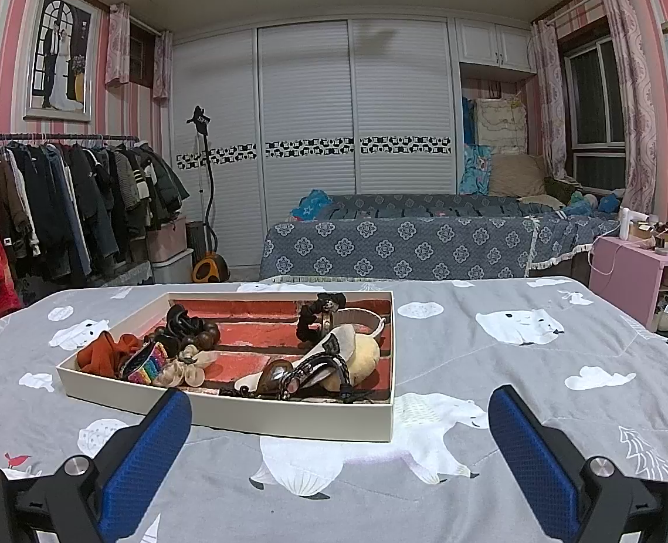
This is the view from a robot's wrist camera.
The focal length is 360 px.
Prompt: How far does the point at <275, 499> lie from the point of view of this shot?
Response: 0.19m

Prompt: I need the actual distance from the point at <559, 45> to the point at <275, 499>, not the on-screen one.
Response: 3.97m

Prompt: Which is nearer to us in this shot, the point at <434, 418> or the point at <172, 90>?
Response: the point at <434, 418>

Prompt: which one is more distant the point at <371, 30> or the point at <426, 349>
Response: the point at <371, 30>

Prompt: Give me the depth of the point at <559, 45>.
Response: 2.49m

